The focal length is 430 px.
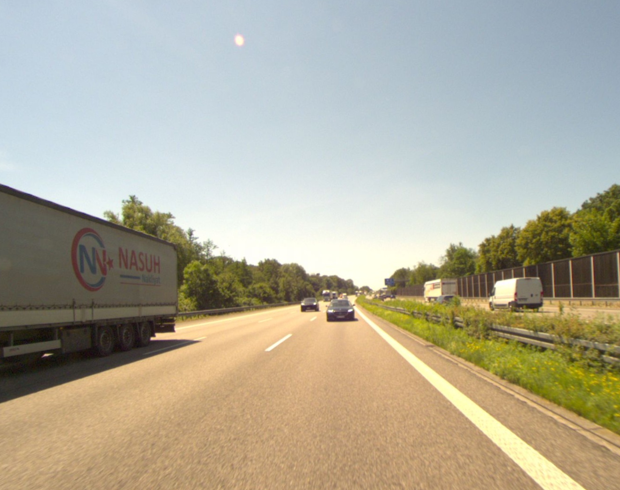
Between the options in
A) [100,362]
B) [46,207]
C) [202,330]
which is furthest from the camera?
[202,330]

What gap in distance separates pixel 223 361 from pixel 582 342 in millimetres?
8680

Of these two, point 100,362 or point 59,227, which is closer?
point 59,227

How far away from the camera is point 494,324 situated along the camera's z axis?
35.8 ft

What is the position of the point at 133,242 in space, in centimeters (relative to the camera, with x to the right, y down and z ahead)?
(-590, 4, 1511)

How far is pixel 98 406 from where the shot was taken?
701 centimetres

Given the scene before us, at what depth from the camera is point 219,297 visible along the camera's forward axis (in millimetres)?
55561

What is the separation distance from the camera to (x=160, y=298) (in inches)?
665

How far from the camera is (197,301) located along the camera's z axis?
4903 centimetres

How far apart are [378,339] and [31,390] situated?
10.8 m

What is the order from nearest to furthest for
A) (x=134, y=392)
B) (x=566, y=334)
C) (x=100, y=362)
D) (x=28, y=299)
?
(x=566, y=334)
(x=134, y=392)
(x=28, y=299)
(x=100, y=362)

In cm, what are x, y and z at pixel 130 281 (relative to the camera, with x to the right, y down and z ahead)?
(-588, 130, 1469)

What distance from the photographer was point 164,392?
785 cm

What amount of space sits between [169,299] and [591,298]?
36068mm

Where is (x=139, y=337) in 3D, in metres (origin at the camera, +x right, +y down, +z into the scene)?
(-5.89, 3.33, 15.17)

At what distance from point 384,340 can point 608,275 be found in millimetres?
32718

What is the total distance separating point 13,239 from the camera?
9861 mm

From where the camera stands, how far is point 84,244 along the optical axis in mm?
12385

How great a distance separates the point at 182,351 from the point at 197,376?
5.39m

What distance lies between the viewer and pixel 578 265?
42139 millimetres

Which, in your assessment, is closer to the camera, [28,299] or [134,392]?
[134,392]

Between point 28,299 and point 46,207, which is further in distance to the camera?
point 46,207

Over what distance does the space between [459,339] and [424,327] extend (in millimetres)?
5277
